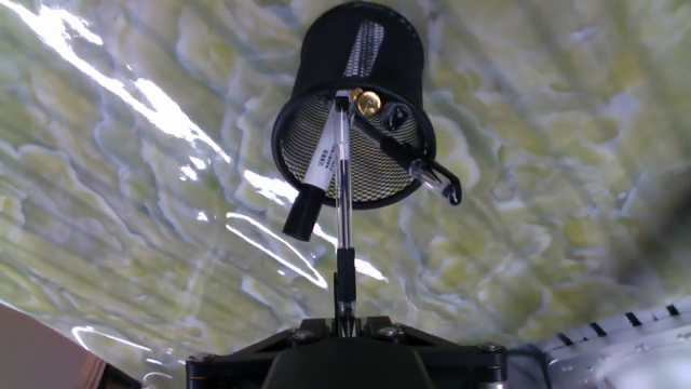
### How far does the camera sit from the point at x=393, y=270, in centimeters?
50.4 cm

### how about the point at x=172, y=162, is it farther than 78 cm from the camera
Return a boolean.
false

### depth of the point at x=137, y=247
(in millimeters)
502 mm

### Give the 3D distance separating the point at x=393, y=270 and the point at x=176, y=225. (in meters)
0.220 m

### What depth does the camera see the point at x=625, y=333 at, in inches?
22.2 in

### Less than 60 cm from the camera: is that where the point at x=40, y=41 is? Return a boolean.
true

